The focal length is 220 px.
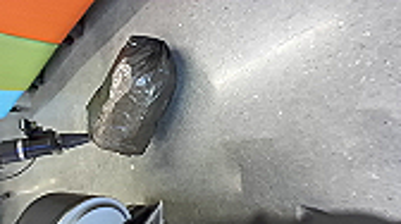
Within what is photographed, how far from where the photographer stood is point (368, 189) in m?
0.43

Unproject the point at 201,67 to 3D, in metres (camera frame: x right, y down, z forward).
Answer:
(0.005, -0.137, 0.671)

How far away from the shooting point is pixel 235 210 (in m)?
0.60

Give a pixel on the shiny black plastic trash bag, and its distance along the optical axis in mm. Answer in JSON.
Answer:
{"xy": [135, 98], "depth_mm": 589}

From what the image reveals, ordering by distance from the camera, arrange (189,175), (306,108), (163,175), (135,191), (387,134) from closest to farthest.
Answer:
(387,134)
(306,108)
(189,175)
(163,175)
(135,191)

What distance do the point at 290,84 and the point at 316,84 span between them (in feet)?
0.19

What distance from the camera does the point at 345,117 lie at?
0.45m

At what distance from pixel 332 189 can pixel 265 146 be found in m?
0.17

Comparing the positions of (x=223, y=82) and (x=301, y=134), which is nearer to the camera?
(x=301, y=134)

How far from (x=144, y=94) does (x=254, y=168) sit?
1.170 ft

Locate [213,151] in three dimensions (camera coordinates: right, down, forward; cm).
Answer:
(4.1, 11.8, 64.4)

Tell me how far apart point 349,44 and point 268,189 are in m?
0.38

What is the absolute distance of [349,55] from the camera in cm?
44.8

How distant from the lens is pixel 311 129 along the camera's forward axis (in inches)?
19.28

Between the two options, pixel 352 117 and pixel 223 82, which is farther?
pixel 223 82

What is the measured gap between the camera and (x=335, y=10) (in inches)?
18.26

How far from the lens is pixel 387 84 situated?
0.41 metres

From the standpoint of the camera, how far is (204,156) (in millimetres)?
665
